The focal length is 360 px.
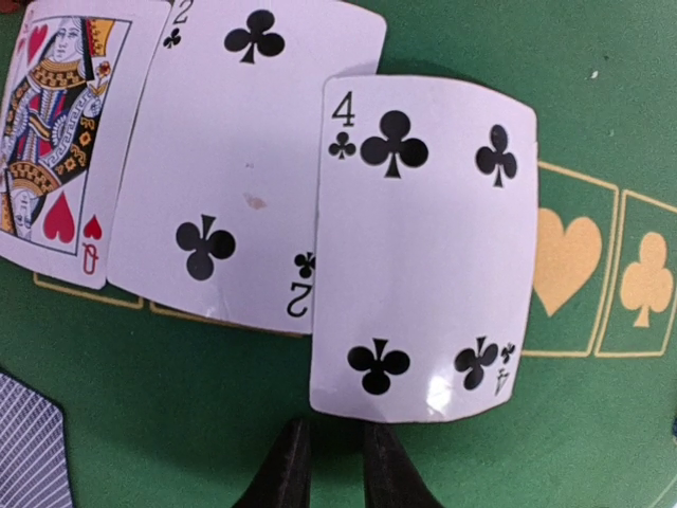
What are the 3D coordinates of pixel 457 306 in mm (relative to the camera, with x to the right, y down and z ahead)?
(28, 13, 79)

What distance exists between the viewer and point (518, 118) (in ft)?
0.264

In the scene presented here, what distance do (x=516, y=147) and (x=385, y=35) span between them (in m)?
0.044

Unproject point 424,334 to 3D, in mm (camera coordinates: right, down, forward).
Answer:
(20, 20, 79)

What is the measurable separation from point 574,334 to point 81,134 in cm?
15.5

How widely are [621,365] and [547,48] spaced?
10.8 centimetres

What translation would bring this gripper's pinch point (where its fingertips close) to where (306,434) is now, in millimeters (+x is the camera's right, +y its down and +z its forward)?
(-8, -3, -7)

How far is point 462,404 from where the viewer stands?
0.271ft

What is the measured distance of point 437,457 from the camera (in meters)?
0.095

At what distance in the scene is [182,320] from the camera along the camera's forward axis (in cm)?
8.8

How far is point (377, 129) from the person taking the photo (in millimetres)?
76

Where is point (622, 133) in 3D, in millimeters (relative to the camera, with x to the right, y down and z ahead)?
(92, -37, 87)

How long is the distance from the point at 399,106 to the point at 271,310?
0.056 meters

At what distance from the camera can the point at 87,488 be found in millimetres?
93

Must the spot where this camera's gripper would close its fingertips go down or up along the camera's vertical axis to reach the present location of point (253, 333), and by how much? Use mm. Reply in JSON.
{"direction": "up", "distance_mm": 30}

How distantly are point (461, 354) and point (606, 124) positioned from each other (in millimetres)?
85

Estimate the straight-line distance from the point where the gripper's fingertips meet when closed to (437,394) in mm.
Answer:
32

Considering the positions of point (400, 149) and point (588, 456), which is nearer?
point (400, 149)

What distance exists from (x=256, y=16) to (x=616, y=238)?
122mm

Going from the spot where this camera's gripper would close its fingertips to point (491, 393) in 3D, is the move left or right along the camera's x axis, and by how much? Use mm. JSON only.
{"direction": "right", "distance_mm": 42}

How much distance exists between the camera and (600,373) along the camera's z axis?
0.310 ft

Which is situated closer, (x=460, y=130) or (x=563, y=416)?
(x=460, y=130)

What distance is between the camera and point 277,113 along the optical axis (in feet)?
0.261

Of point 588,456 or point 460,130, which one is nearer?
point 460,130

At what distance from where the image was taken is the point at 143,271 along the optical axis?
0.270 ft
